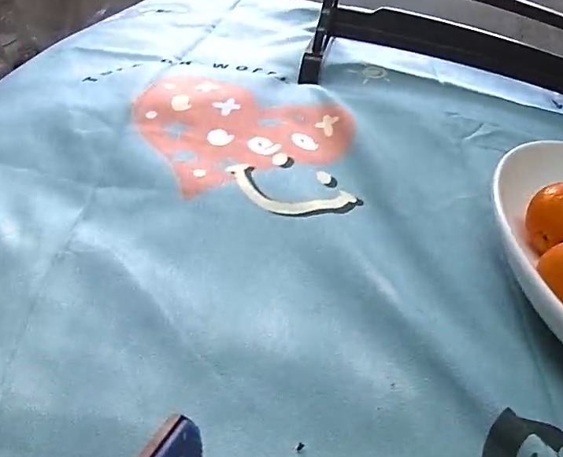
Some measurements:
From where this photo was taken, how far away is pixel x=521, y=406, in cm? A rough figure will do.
18
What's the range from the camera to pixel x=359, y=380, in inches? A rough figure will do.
7
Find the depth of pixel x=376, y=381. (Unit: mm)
188
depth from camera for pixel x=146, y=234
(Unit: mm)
240
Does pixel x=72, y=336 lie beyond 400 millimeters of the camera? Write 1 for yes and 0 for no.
0
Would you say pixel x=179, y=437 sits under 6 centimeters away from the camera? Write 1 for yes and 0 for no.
0
